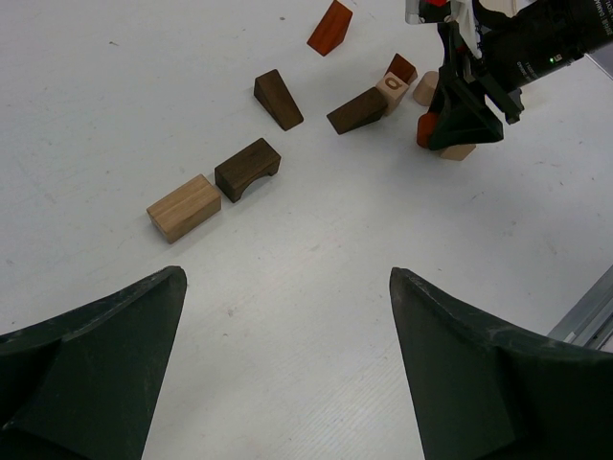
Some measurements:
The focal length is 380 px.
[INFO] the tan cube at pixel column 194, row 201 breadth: 37 millimetres.
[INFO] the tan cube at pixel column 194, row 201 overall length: 61 millimetres.
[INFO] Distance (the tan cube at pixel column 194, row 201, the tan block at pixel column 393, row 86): 264 millimetres.
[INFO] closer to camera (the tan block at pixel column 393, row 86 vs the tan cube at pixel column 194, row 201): The tan cube.
